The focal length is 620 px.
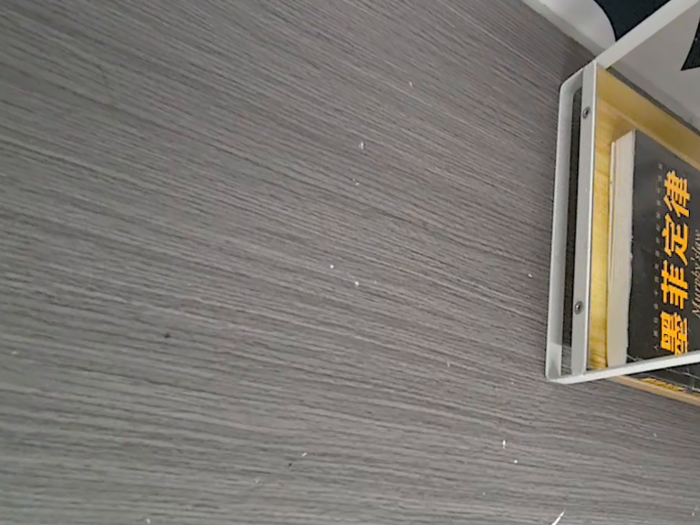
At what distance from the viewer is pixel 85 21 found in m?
0.305

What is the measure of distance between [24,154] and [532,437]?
277 mm

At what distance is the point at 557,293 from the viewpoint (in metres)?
0.383

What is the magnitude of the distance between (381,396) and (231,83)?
0.161m

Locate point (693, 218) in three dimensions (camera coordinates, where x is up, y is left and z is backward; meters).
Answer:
(0.029, -0.234, -0.381)

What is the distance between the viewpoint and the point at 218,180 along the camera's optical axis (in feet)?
1.023

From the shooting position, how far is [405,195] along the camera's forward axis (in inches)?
13.91

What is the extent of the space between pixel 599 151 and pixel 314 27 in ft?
0.610

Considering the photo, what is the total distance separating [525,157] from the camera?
403 millimetres

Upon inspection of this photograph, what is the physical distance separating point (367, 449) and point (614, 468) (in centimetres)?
17.8

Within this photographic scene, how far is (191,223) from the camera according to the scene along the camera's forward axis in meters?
0.301

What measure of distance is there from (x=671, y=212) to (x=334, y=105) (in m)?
0.220

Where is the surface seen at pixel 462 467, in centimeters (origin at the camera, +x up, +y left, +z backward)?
(-10.4, -6.3, -32.5)

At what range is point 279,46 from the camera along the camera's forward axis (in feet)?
1.126

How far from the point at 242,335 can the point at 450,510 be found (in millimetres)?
135

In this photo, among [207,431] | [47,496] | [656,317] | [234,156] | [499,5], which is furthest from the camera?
[499,5]

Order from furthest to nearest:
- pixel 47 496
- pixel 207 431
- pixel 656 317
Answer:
pixel 656 317 > pixel 207 431 > pixel 47 496

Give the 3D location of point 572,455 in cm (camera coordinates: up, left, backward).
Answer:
(-11.3, -13.9, -35.8)

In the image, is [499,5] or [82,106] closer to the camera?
[82,106]

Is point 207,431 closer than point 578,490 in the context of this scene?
Yes

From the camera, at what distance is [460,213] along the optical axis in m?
0.367

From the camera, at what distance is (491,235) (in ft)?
1.226

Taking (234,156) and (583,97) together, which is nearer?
(234,156)
